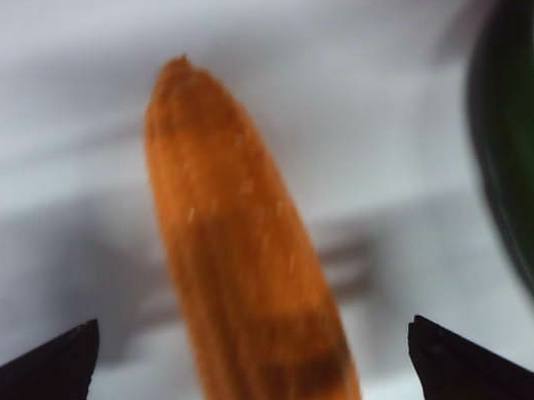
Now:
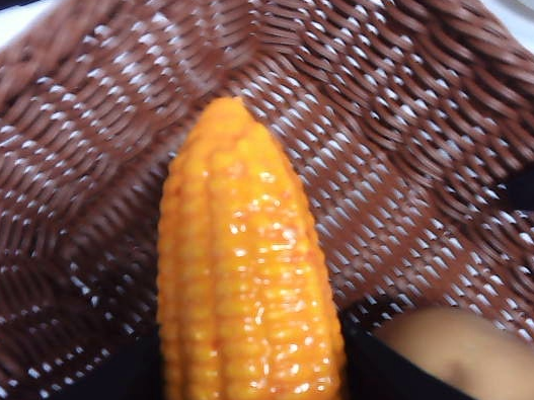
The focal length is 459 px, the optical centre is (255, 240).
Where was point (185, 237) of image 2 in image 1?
moved
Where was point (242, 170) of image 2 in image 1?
moved
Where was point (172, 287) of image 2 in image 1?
moved
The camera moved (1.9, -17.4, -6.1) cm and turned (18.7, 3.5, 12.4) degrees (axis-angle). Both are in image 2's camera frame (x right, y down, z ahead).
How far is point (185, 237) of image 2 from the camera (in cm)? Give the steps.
Same point in image 1: it moved, so can't triangulate
Estimated depth ≈ 10.8 cm
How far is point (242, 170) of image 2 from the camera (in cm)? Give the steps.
Same point in image 1: it moved, so can't triangulate
Estimated depth ≈ 10.9 cm
